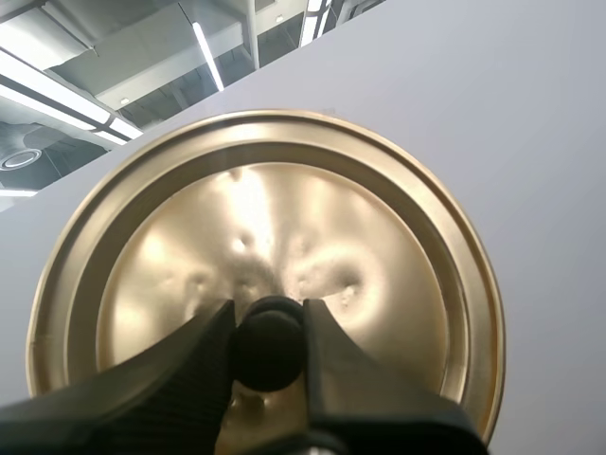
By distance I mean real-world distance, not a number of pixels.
1. Determine the distance from the spot at (x=585, y=274) to the spot at (x=546, y=71). A rough figure will do.
23 centimetres.
2. Determine the distance from the spot at (x=8, y=141) to the spot at (x=189, y=19). A rough figure will do.
83 centimetres.
3. Determine the distance from the spot at (x=545, y=333) to the spot at (x=568, y=260). A rough figure will do.
8 centimetres.
4. Depth reading at the spot at (x=189, y=19)? A rough figure will do.
150 centimetres.
5. Tell which is farther away: the spot at (x=8, y=141) or the spot at (x=585, y=274).
The spot at (x=8, y=141).
6. Give me the range from the camera to the spot at (x=545, y=333). A rough figure will do.
39 centimetres.
